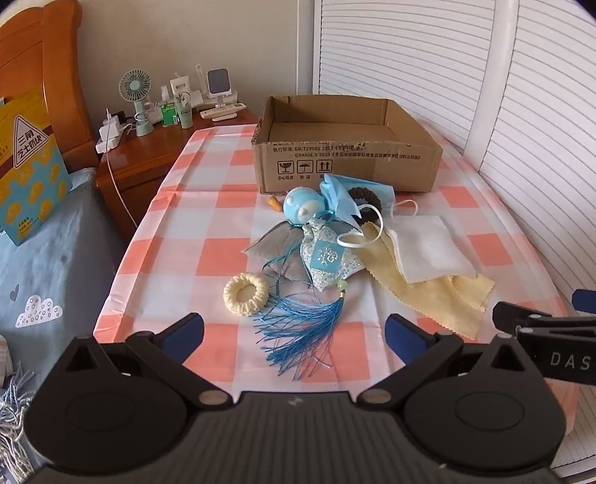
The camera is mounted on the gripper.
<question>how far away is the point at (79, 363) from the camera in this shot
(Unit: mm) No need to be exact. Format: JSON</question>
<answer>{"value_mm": 65}</answer>
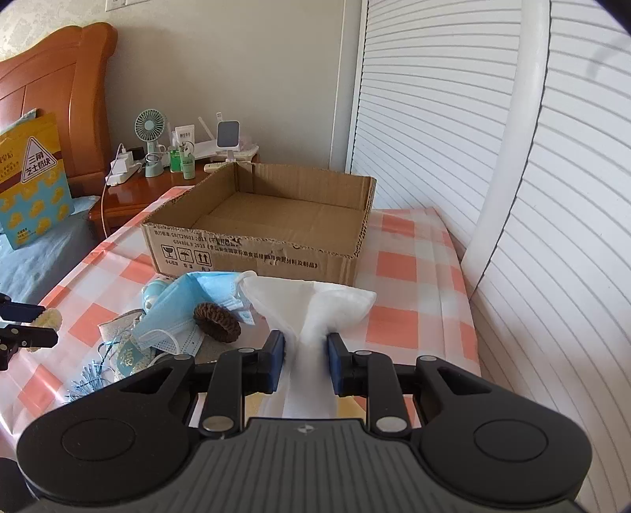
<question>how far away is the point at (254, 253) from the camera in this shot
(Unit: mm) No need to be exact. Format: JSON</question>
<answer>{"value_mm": 289}</answer>
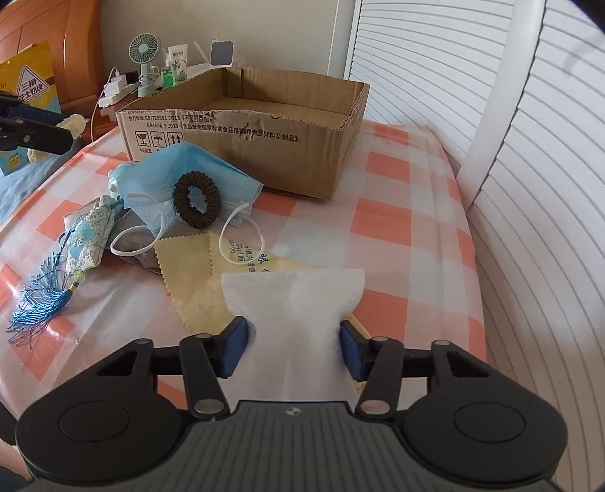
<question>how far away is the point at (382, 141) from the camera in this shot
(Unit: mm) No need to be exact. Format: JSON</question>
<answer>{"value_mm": 371}</answer>
